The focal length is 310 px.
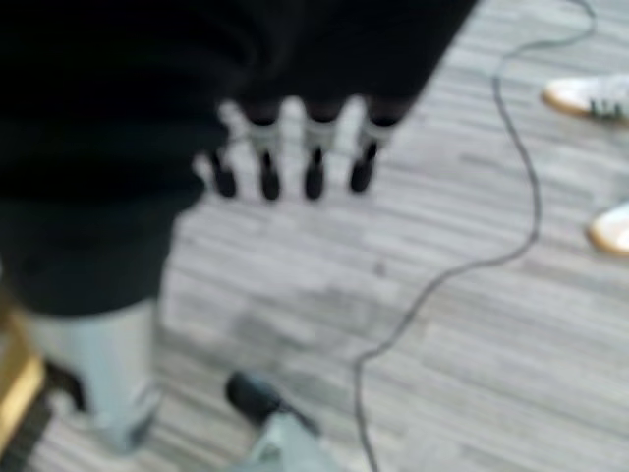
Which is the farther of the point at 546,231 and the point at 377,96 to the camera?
the point at 546,231

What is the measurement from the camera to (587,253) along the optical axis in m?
0.626

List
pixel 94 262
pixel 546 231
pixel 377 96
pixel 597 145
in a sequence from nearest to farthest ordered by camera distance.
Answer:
pixel 94 262, pixel 377 96, pixel 546 231, pixel 597 145

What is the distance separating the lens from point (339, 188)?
740 mm

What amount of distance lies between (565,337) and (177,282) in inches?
29.95

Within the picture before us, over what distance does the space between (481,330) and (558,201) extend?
1.186 feet

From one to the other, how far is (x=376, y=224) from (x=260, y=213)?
26.8 cm

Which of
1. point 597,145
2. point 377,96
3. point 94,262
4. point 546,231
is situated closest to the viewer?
point 94,262

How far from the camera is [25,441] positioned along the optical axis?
1.833ft

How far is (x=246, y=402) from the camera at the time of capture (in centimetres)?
54.3

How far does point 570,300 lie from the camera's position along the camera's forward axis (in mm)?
588

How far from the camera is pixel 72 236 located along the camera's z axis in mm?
122

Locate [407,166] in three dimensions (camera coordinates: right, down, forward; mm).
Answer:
(260, -204, 751)

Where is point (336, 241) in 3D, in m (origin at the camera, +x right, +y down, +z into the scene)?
(0.082, -0.021, 0.684)

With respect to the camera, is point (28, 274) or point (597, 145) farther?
point (597, 145)

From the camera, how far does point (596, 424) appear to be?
1.636ft

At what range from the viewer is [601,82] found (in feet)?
2.473

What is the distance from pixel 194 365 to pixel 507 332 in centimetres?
59.1

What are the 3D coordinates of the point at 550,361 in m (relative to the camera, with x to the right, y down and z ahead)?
(0.441, 0.194, 0.546)

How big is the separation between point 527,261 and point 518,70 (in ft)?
1.950

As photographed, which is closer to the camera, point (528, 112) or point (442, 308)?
point (442, 308)

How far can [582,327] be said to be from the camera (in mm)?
565

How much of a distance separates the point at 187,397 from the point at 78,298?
519mm
